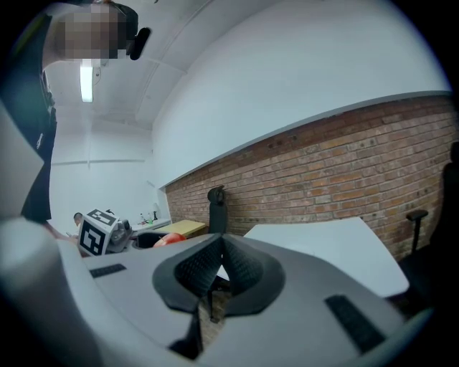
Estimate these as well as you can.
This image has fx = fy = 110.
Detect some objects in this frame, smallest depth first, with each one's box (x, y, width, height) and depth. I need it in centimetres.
red round object: [153, 233, 33, 14], 18.7 cm
black office chair: [207, 186, 21, 137], 87.2 cm
yellow table: [157, 220, 49, 16], 126.4 cm

